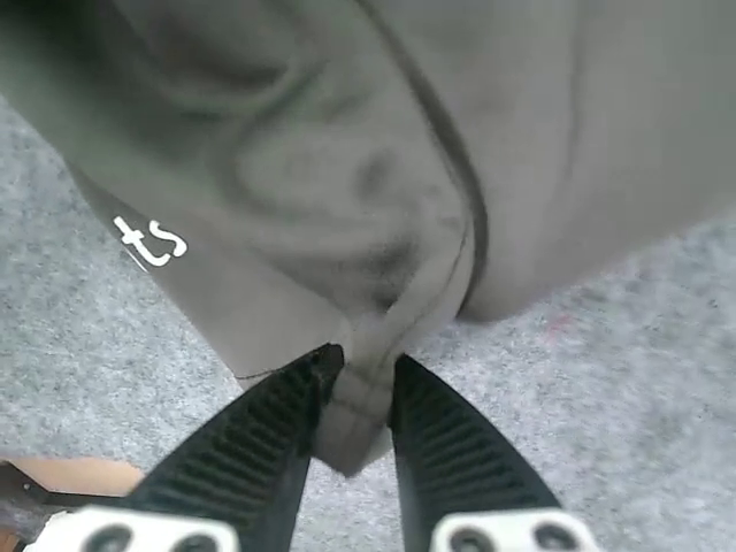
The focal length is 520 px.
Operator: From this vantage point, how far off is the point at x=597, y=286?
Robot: 163 mm
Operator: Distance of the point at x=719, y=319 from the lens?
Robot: 167 mm
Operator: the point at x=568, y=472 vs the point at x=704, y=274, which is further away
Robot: The point at x=568, y=472
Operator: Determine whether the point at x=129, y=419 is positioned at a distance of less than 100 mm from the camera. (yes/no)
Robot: No
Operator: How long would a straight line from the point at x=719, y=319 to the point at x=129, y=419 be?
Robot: 220 mm
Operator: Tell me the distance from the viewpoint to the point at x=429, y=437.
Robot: 99 mm
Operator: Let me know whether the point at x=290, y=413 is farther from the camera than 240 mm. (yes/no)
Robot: No
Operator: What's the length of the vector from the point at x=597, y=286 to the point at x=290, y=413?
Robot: 107 mm
